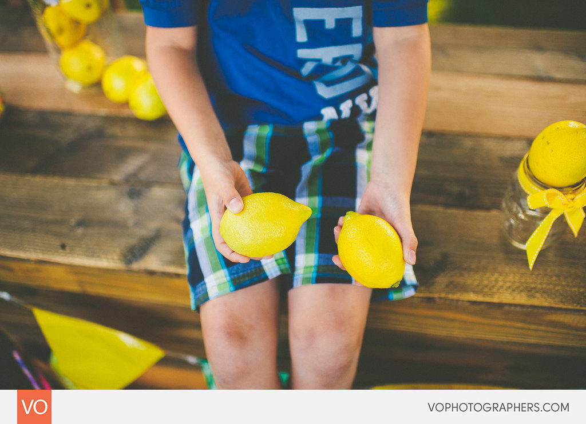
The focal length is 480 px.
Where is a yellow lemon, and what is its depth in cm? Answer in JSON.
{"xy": [263, 224], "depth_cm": 43.3}
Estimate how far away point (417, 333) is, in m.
0.629
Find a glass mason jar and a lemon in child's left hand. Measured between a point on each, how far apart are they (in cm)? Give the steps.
Glass mason jar: at (527, 215), depth ≈ 58.0 cm
Lemon in child's left hand: at (371, 251), depth ≈ 43.0 cm
Difference in the image plane ≈ 21.5 cm
Depth difference = 58.0 − 43.0 = 15.0 cm
Straight-line distance = √(difference in the image plane² + depth difference²) = √(21.5² + 15.0²) = 26.2 cm
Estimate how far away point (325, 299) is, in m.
0.493
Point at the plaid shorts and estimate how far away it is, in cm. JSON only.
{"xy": [301, 179], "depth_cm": 54.8}
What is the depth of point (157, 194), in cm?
66.5
